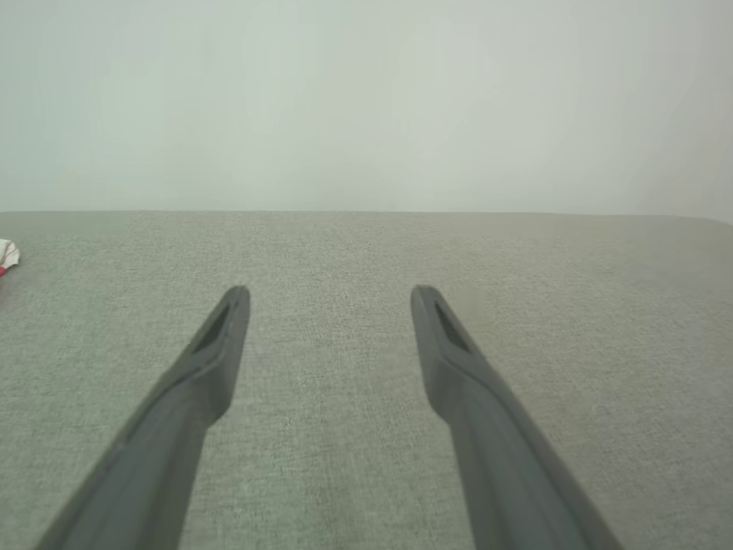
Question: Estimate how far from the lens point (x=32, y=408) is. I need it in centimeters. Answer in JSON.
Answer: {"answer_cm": 16.5}

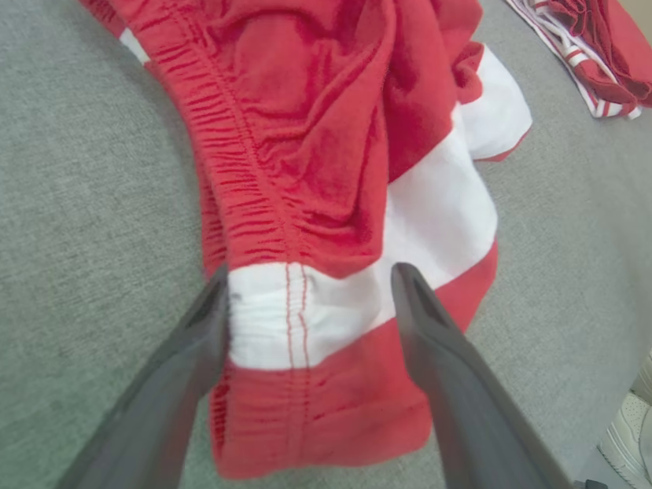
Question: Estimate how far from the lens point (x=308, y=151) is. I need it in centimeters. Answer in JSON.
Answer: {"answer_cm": 11.7}

